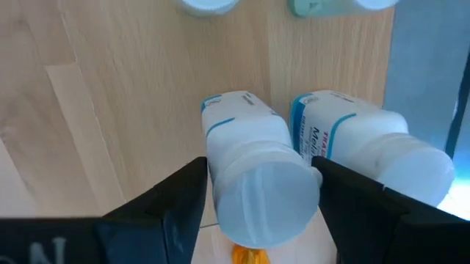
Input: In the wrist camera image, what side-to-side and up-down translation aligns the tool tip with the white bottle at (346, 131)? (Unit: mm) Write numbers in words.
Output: right forty-one millimetres; up seventeen millimetres
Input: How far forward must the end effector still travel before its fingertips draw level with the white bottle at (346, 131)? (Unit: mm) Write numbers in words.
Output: seven millimetres
